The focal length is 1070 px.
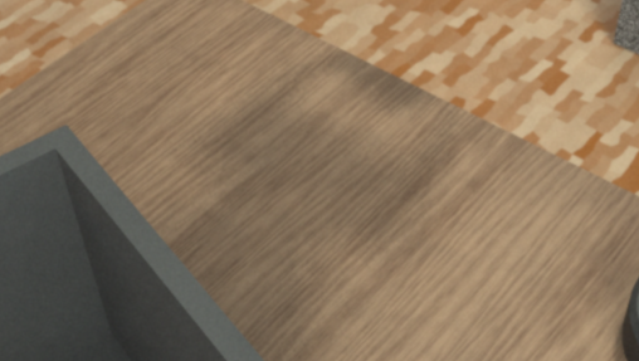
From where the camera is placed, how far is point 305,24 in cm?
188.5

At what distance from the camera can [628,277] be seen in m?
0.707

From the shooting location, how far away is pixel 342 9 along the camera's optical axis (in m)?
1.911

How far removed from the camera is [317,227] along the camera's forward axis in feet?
2.451

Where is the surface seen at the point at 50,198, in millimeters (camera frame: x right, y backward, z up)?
(-147, -585, -10)

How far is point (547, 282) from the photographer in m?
0.706

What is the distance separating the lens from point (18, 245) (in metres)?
0.591

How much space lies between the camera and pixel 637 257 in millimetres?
718

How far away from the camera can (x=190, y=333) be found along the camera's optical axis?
50.3 cm

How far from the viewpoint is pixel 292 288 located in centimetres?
71.0
